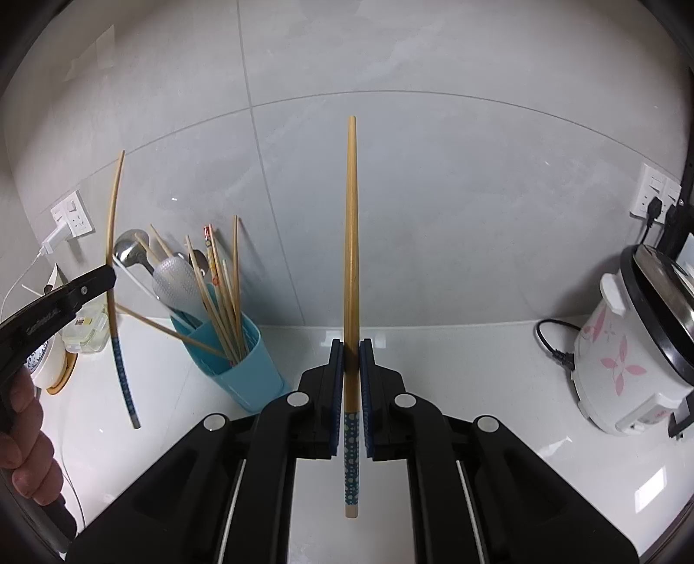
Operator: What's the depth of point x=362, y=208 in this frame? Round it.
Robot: Its depth is about 29 cm.
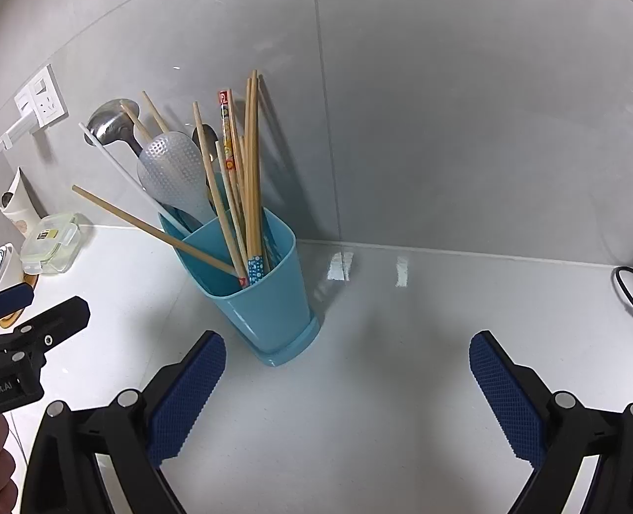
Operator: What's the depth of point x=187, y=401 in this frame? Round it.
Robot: Its depth is about 8 cm.
